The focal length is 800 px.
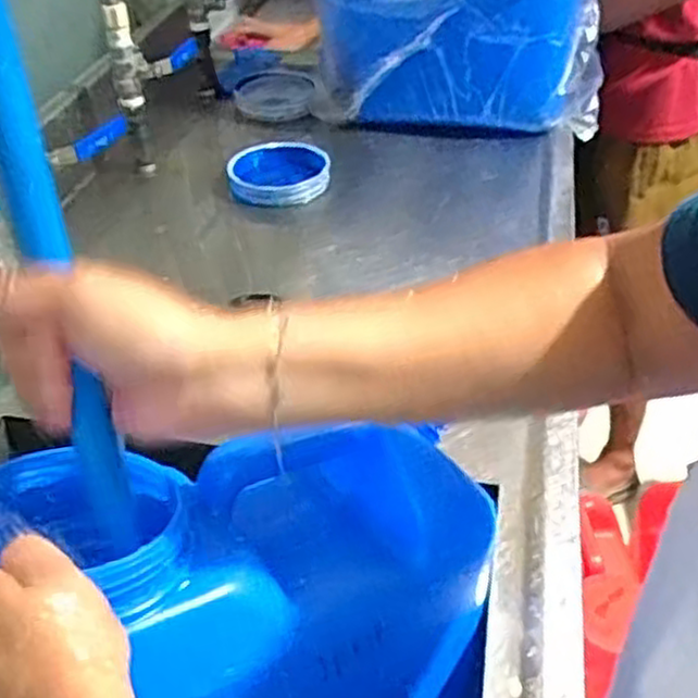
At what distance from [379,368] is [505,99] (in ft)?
2.534

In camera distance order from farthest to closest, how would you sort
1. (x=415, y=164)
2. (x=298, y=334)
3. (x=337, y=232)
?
(x=415, y=164)
(x=337, y=232)
(x=298, y=334)

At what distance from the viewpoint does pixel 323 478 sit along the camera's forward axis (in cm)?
51.2

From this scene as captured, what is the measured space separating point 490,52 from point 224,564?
0.795 meters

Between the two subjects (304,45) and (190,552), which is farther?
(304,45)

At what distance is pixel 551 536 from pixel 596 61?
2.411ft

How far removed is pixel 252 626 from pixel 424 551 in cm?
12.4

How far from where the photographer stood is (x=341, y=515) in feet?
1.637

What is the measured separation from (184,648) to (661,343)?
27.1cm

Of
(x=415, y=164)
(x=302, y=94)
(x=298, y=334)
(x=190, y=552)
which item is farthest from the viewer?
(x=302, y=94)

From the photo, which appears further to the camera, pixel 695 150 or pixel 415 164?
pixel 695 150

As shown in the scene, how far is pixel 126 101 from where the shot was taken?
95.6 centimetres

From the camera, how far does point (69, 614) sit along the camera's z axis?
321 millimetres

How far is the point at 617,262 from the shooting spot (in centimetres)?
38.5

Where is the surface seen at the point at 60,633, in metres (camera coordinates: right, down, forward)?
(-0.114, 0.112, 0.313)

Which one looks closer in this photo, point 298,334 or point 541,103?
point 298,334

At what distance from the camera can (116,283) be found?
0.344m

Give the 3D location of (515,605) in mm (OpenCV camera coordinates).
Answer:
(111, 170, 530)

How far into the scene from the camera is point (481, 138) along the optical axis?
1.076 meters

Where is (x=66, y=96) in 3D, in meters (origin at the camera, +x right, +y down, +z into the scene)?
(-0.324, -0.290, 0.929)

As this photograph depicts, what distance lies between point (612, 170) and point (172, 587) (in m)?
1.066

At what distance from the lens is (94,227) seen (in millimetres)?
1017

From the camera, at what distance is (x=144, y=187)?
1.034 m
